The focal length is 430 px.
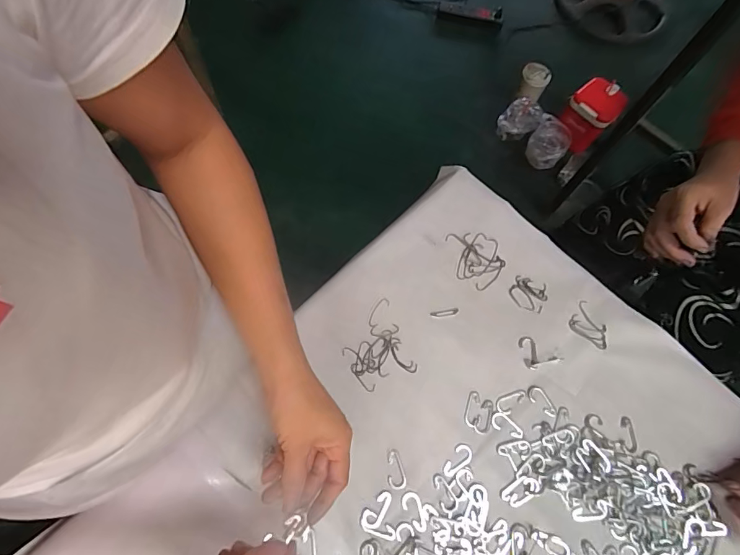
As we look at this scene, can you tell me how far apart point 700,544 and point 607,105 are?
1.406 metres

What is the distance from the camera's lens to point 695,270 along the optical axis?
0.640 metres

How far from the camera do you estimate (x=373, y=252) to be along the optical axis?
1.705 ft

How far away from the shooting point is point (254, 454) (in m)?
0.440

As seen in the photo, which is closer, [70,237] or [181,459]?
[70,237]

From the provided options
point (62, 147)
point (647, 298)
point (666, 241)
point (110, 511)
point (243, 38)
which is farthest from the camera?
point (243, 38)

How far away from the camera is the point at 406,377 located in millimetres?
475

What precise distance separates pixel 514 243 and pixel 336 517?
1.220 ft

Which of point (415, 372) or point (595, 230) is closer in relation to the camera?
point (415, 372)

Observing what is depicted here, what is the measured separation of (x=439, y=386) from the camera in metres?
0.474

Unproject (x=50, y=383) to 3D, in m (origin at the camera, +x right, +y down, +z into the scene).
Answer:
(-0.150, 0.050, 0.202)

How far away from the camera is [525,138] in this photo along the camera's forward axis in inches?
59.93

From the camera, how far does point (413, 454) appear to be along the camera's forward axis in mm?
450

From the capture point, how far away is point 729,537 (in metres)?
0.434

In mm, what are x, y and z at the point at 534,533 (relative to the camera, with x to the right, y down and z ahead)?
(164, 255, 429)

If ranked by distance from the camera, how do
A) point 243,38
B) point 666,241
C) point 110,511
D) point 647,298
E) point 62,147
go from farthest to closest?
1. point 243,38
2. point 647,298
3. point 666,241
4. point 110,511
5. point 62,147

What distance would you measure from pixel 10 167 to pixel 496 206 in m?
0.495

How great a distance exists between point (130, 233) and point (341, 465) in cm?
25.9

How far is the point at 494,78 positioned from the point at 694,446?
162.8 centimetres

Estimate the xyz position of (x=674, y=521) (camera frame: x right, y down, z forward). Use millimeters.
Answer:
(310, 249, 437)

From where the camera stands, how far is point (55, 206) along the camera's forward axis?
0.561 ft

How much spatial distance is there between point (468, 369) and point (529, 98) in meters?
1.282

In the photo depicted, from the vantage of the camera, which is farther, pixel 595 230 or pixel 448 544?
pixel 595 230
